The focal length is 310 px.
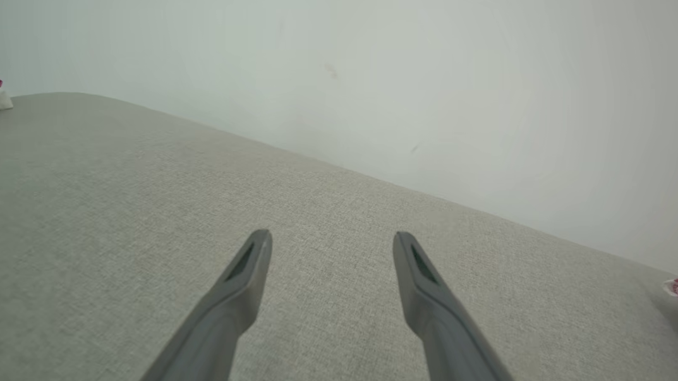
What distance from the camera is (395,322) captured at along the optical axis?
0.593 feet

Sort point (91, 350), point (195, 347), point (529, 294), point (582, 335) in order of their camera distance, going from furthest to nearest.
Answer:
point (529, 294), point (582, 335), point (91, 350), point (195, 347)

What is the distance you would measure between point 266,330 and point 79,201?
177mm

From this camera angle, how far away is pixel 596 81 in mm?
393

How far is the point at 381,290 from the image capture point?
7.86 inches

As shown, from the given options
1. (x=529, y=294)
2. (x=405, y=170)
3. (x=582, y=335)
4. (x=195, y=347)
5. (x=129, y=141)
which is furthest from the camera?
(x=405, y=170)

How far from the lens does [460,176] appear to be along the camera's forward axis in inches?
20.20

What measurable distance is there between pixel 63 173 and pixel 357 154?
41.0 cm

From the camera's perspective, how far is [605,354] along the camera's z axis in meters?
0.191

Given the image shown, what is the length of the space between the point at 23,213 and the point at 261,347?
0.197m

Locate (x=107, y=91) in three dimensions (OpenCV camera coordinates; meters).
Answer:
(-0.546, -0.235, 0.713)

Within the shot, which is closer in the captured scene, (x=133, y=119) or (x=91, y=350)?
(x=91, y=350)

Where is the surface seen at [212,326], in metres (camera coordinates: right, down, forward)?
(-0.029, 0.031, 0.069)

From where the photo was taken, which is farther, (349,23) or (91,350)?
(349,23)

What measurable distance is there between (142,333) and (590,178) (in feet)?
1.826

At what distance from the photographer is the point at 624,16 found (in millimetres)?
355

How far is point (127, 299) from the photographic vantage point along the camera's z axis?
16.4cm

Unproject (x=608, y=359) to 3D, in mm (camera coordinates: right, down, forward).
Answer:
(170, 107, 187)

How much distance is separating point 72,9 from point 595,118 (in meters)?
1.005

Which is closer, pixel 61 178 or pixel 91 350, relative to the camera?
pixel 91 350

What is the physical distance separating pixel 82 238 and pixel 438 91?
17.87 inches

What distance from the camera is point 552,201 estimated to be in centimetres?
47.9

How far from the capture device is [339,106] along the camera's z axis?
53.1 cm
